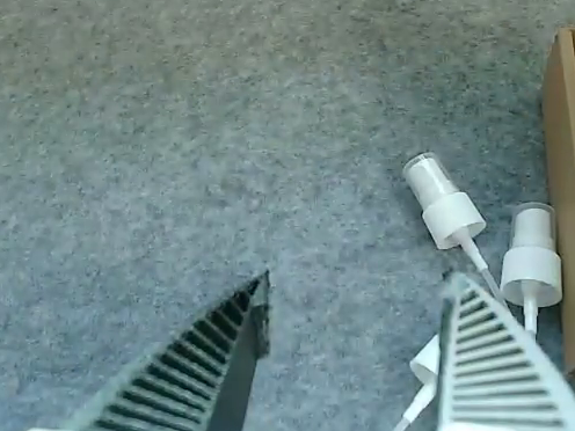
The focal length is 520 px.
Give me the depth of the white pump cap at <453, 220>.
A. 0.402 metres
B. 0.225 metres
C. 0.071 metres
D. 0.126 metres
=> B
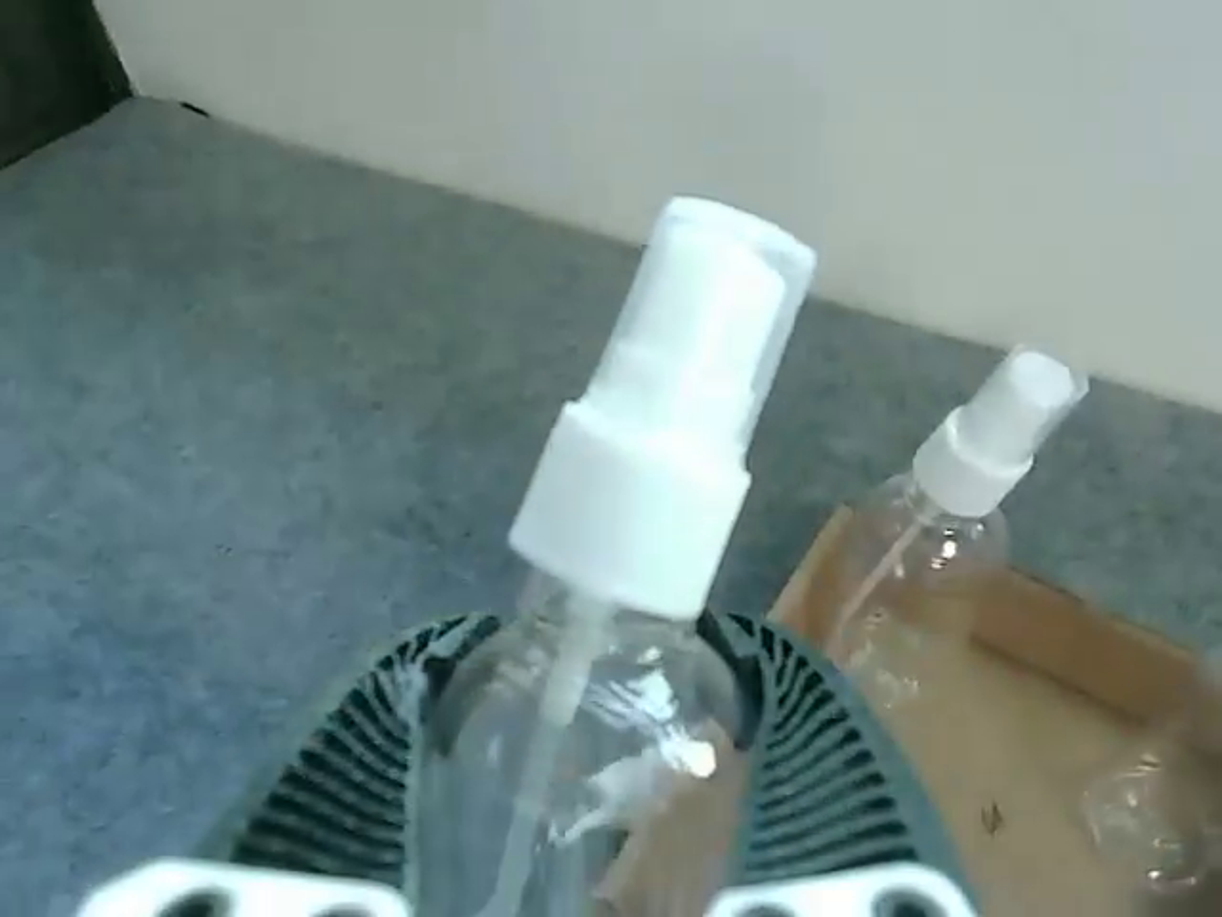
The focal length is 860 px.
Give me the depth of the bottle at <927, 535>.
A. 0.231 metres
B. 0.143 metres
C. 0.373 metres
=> A
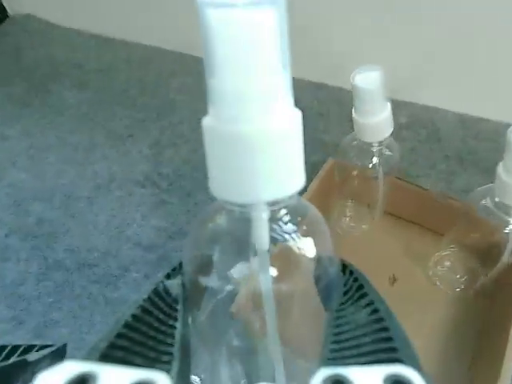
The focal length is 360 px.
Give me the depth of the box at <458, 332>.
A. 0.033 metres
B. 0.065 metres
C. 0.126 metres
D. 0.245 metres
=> D
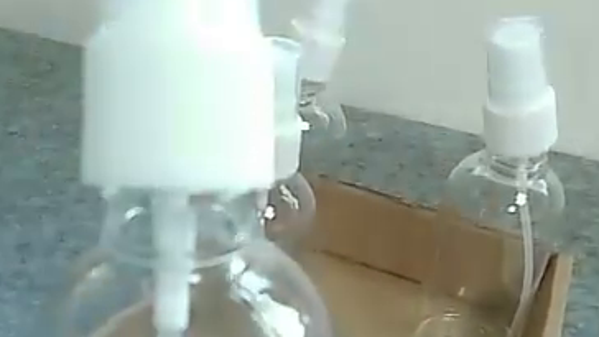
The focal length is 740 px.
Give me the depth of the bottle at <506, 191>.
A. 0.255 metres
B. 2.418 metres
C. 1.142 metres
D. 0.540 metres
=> A
